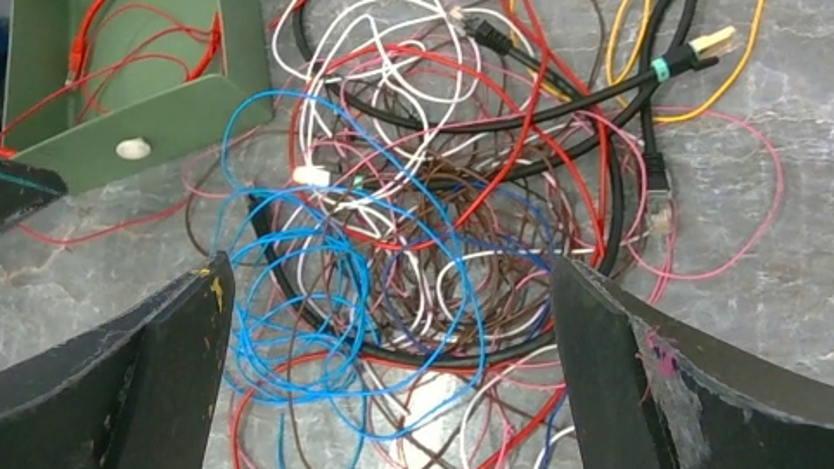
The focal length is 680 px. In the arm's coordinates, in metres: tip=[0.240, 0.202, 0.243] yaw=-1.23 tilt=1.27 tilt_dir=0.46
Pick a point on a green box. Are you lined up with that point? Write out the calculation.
Green box: at (147, 101)
Spot straight below the gripper: (558, 376)
Offset right in the picture ~ -0.222 m
Offset up in the picture ~ 0.166 m
Picture right, in the arm's axes = (cos(yaw), sin(yaw)) = (cos(-1.23), sin(-1.23)) = (0.334, -0.942)
Picture up, in the arm's axes = (-sin(yaw), cos(yaw)) = (0.942, 0.334)
Move = offset right * picture right + offset up * picture up = -0.222 * (0.334, -0.942) + 0.166 * (0.942, 0.334) = (0.082, 0.265) m
Goal = tip + move = (0.240, 0.202) + (0.082, 0.265) = (0.322, 0.467) m
Length of the move = sqrt(0.082**2 + 0.265**2) = 0.277 m
Lined up (within 0.02 m)? 0.277 >= 0.02, so no
